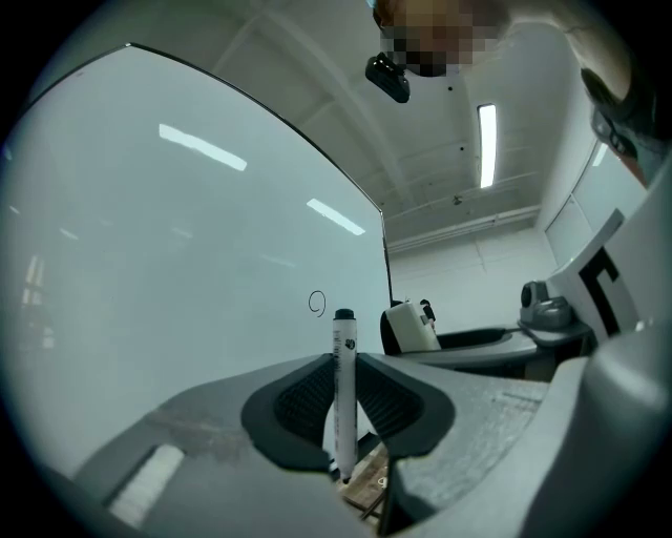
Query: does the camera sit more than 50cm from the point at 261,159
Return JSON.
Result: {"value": false}
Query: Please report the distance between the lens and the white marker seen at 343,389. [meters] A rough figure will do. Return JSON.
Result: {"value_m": 0.10}
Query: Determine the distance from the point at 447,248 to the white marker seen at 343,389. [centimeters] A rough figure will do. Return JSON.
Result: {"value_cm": 365}
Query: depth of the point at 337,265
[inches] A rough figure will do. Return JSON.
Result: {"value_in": 17}
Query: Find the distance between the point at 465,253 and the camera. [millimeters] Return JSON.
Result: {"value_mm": 2693}
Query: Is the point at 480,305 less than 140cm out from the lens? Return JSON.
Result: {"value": false}
